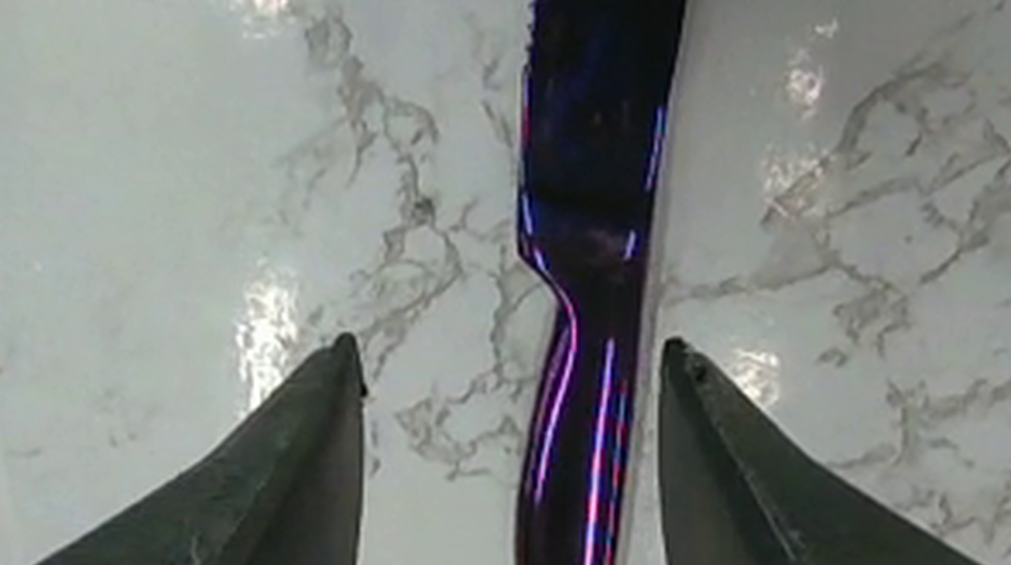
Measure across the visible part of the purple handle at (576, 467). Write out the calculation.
Actual size ≈ 1.6 cm
Edge pixels: (526, 467), (625, 468)
Size in the image = √((625 - 526)² + (468 - 467)²) = 99 px
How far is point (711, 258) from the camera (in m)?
0.19
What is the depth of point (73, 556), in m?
0.09
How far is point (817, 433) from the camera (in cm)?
20.8
